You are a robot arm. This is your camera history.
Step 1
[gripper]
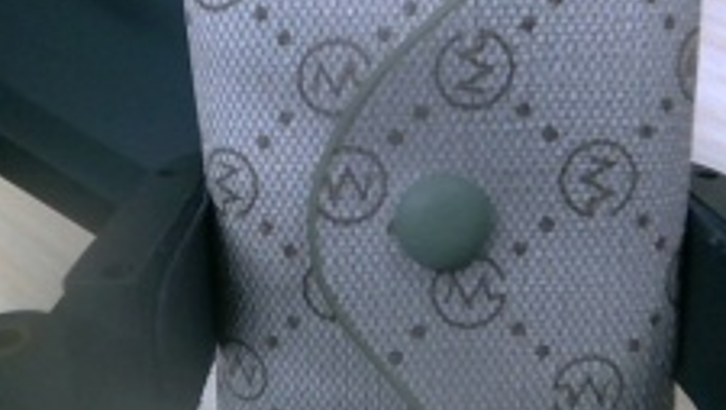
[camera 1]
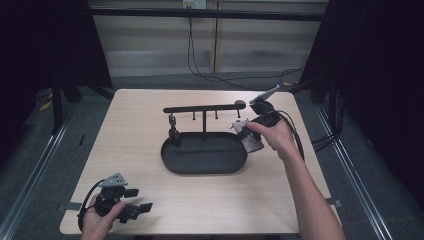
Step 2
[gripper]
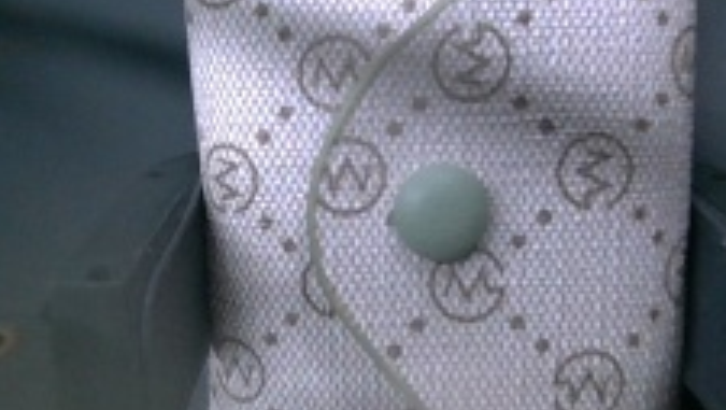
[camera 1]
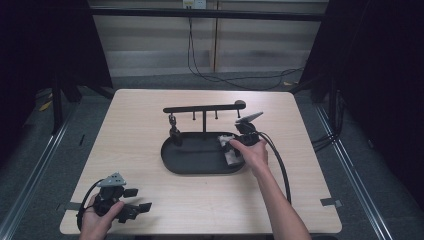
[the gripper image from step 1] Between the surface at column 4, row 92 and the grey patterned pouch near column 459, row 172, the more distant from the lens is the surface at column 4, row 92.
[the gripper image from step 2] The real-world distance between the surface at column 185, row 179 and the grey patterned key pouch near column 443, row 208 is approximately 3.3 centimetres.
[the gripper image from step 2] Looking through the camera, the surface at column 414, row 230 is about 7.5 centimetres away.
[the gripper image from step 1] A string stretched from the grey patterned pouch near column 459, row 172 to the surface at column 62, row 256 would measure 23.1 centimetres.
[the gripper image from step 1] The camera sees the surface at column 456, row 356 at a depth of 7.8 centimetres.
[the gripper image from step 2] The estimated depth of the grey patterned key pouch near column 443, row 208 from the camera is 7.4 centimetres.
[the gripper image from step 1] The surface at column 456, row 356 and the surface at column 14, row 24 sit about 25.7 centimetres from each other.
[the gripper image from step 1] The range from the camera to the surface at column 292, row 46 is 7.2 centimetres.
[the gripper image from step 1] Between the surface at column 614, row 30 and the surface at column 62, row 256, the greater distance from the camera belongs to the surface at column 62, row 256.
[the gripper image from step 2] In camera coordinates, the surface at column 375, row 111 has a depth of 7.4 centimetres.
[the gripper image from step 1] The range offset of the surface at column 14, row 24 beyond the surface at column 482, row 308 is 19.4 centimetres.
